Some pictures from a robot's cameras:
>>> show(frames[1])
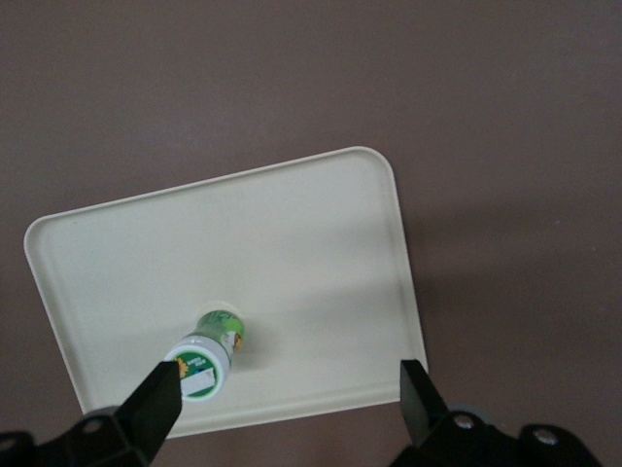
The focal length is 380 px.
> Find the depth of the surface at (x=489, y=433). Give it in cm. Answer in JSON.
{"answer_cm": 9.2}
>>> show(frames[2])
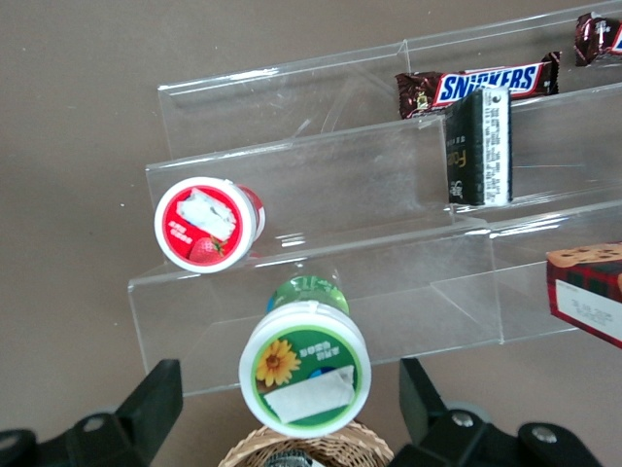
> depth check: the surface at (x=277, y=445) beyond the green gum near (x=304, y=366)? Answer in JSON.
{"answer": true}
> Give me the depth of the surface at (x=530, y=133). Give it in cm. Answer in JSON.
{"answer_cm": 35.9}
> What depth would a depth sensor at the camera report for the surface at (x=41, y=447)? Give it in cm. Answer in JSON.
{"answer_cm": 9.7}
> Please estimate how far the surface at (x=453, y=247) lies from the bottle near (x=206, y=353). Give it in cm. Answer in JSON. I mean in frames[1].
{"answer_cm": 25.2}
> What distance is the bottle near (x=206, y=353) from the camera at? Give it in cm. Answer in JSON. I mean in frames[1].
{"answer_cm": 31.9}
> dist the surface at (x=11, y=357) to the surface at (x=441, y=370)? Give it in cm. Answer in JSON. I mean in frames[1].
{"answer_cm": 47.2}
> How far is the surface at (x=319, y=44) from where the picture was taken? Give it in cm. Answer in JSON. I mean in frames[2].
{"answer_cm": 36.4}
